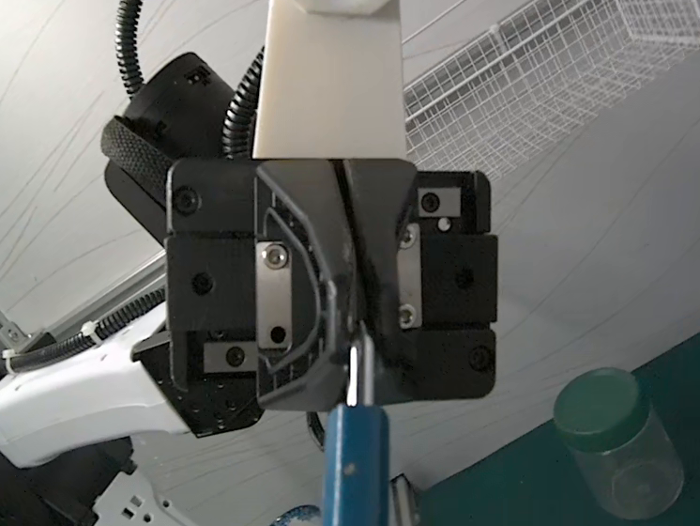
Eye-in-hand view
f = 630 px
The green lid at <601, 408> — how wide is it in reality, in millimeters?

It measures about 79 millimeters.

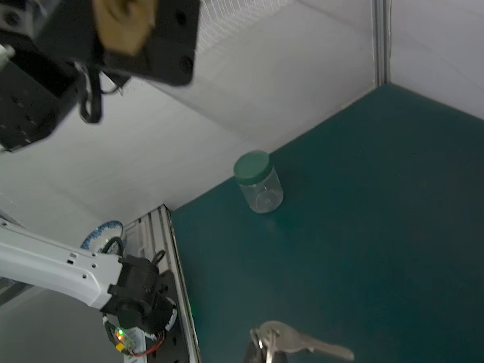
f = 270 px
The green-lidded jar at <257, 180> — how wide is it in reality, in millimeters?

It measures about 80 millimeters.

